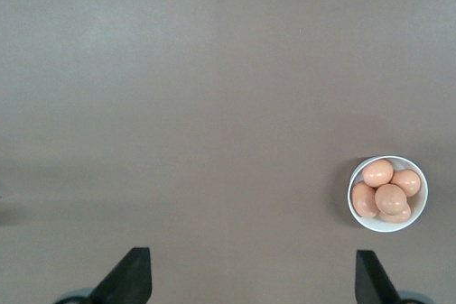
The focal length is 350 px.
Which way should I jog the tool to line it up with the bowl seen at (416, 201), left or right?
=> right
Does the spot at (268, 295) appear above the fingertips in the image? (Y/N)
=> N
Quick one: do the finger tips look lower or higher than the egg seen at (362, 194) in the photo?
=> lower
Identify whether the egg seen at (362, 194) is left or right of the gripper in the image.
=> right
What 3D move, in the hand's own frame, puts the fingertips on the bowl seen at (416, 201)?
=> 0.220 m right, then 0.089 m down, then 0.349 m forward
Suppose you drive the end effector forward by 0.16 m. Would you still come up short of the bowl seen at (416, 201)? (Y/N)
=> Y
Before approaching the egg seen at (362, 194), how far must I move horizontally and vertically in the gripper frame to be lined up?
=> 0.137 m right, then 0.075 m down
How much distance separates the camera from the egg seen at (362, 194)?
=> 0.514 m
